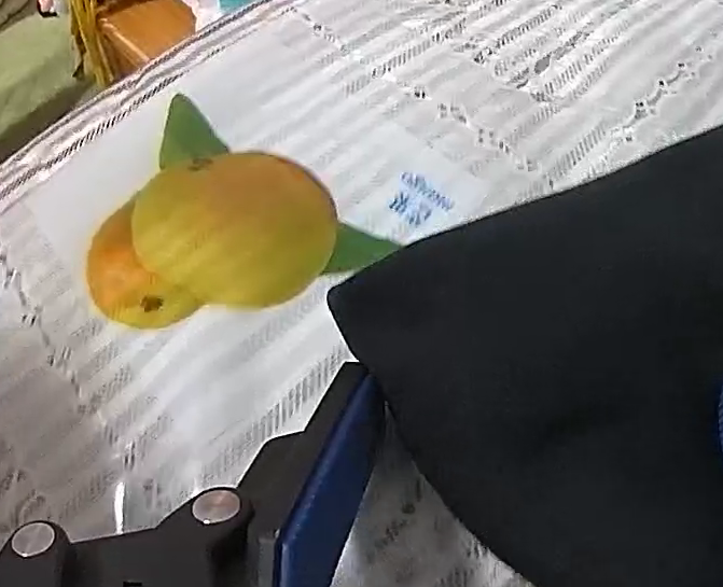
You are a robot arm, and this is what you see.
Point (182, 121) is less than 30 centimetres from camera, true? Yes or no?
yes
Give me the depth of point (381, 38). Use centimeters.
20.0
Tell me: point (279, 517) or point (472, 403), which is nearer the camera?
point (279, 517)
